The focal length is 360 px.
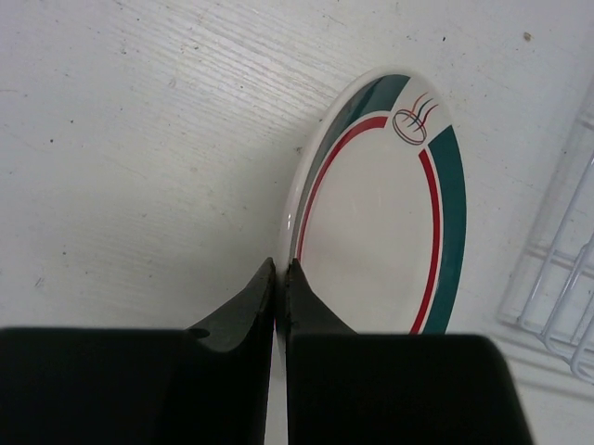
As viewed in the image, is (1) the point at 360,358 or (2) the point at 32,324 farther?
(2) the point at 32,324

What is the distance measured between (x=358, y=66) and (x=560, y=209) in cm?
20.0

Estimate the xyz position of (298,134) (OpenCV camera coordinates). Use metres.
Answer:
(0.001, -0.062, 0.243)

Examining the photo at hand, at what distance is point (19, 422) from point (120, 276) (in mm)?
228

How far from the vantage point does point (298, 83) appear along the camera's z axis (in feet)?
0.778

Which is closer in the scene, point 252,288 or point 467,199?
point 252,288

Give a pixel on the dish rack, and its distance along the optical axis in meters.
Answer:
[557,278], 0.300 meters

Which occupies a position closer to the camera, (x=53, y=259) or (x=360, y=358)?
(x=360, y=358)

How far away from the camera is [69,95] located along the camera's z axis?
0.214 meters

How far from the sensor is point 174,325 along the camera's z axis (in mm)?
249

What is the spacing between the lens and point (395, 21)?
0.242m

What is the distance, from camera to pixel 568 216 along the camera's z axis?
0.949 ft

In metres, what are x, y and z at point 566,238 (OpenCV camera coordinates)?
(0.222, 0.009, 0.296)

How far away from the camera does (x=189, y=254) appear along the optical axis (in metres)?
0.243

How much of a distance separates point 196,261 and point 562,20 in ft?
1.032

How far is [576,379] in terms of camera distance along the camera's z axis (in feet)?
1.057

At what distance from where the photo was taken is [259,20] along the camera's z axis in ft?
0.743

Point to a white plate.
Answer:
[380,214]

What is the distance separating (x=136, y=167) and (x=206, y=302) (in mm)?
100
